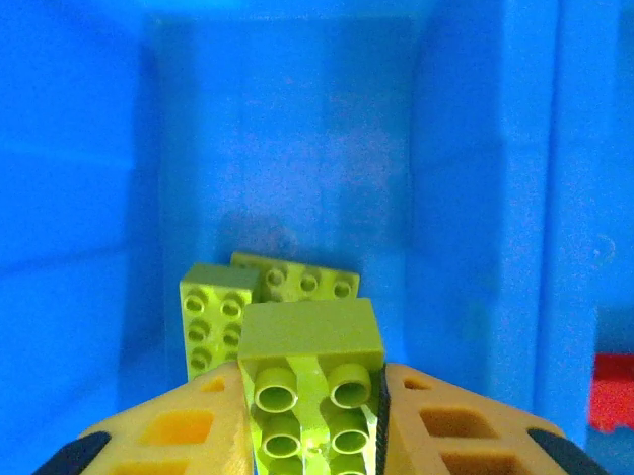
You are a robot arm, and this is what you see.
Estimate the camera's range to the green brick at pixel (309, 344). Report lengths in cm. Roughly 8.6 centimeters
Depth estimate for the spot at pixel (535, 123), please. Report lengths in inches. Roughly 3.8 inches
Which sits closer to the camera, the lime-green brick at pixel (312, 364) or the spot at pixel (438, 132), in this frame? The lime-green brick at pixel (312, 364)
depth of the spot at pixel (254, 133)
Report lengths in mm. Roughly 200 millimeters
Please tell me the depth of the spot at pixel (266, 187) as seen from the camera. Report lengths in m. Roughly 0.202 meters
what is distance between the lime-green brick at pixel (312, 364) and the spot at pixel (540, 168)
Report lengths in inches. Roughly 2.9 inches
